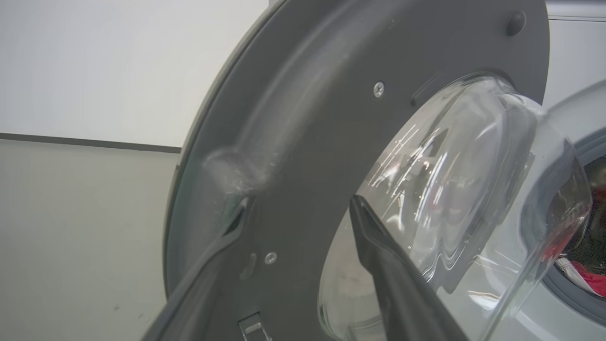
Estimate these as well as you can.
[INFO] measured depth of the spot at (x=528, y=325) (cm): 41.4
